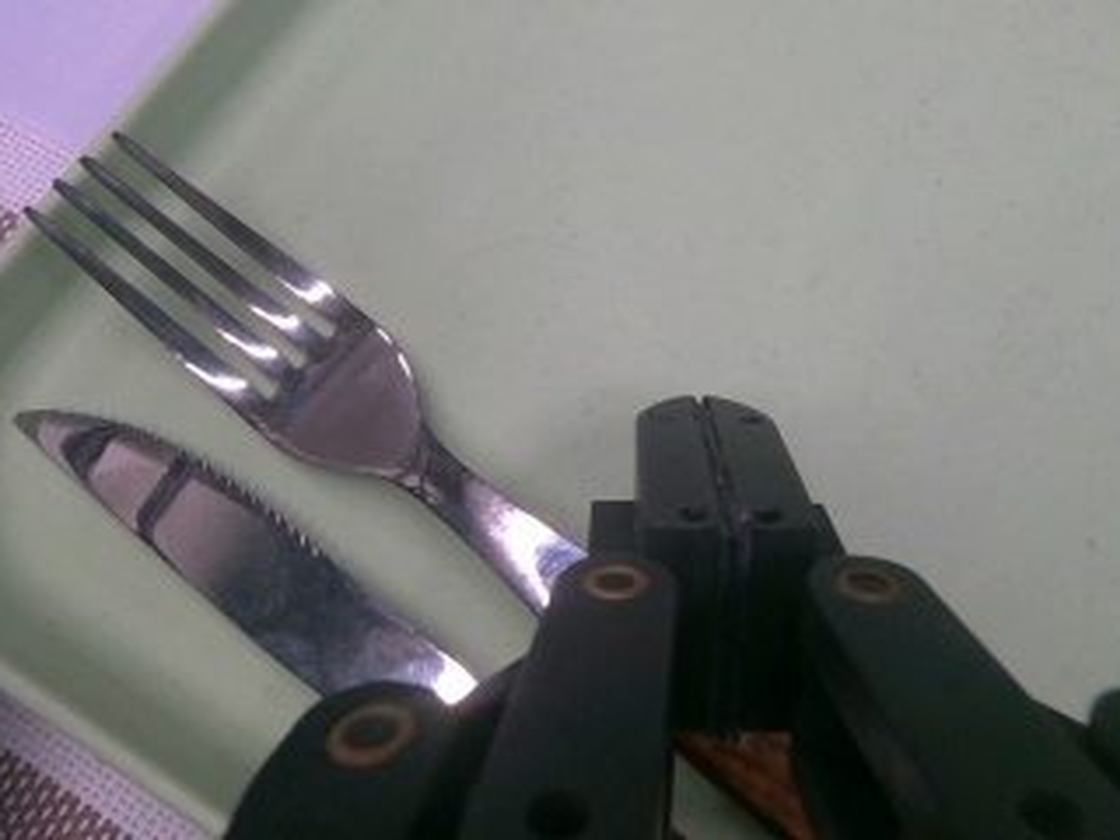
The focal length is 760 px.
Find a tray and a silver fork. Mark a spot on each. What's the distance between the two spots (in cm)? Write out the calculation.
Tray: at (943, 229), depth ≈ 12.7 cm
Silver fork: at (337, 414), depth ≈ 11.8 cm
Offset across the image ≈ 10.3 cm
Depth offset = 12.7 - 11.8 = 0.9 cm
Straight-line distance = sqrt(offset across the image^2 + depth offset^2) = sqrt(10.3^2 + 0.9^2) = 10.3 cm
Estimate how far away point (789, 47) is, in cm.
13.7
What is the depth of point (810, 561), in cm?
7.5
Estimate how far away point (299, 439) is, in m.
0.117
